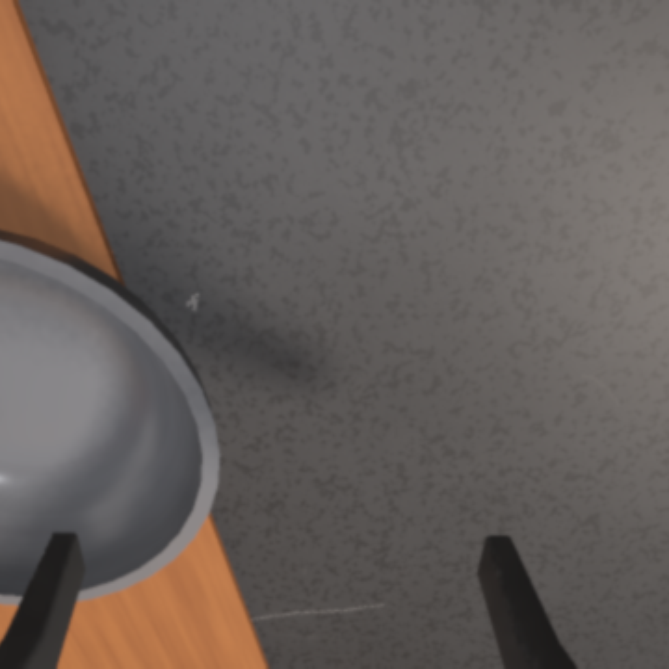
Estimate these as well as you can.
Give me the side offset to the surface at (x=398, y=415), measured from the fingertips.
(a) left 2.5 cm
(b) right 2.5 cm
(b)
How far is the fingertip position from the surface at (x=619, y=606)?
(a) 2.6 cm
(b) 23.2 cm
(c) 5.4 cm
(d) 11.2 cm
(d)
What's the distance from my viewpoint to the surface at (x=577, y=238)?
(a) 7.3 cm
(b) 12.7 cm
(b)
In the approach direction, what's the distance between the fingertips and the surface at (x=398, y=415)?
(a) 6.5 cm
(b) 3.5 cm
(b)
